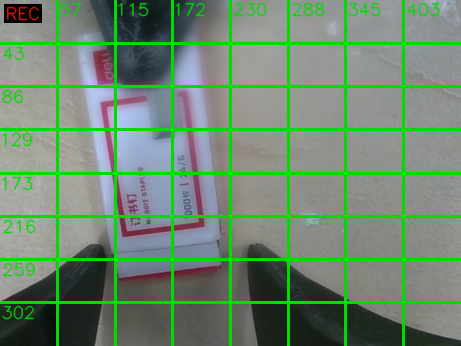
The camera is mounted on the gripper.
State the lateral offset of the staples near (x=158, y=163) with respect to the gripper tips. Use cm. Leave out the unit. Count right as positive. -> -0.5
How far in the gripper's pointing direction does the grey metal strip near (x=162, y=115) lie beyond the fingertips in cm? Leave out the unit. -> 2.2
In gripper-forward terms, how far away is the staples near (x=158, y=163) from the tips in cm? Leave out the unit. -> 1.4
